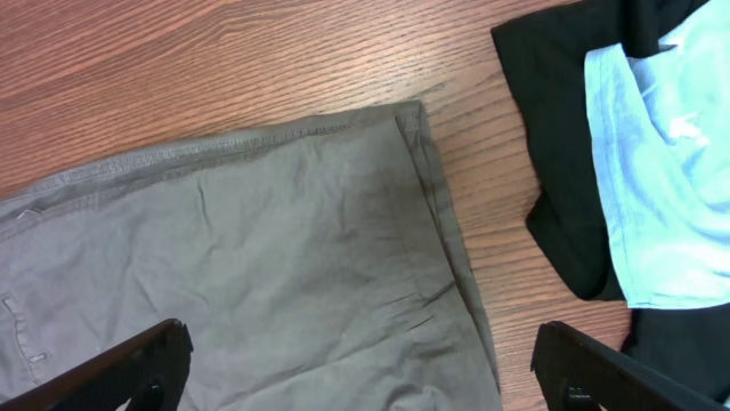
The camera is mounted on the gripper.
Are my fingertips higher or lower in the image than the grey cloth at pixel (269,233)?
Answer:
The fingertips are lower in the image.
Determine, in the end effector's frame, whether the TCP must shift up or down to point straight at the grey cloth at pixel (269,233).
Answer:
It's down.
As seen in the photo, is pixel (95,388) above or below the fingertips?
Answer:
In the photo, pixel (95,388) is below the fingertips.
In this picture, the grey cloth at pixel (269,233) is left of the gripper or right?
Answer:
My answer: left.
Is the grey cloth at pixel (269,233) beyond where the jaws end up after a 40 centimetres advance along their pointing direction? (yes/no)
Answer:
no
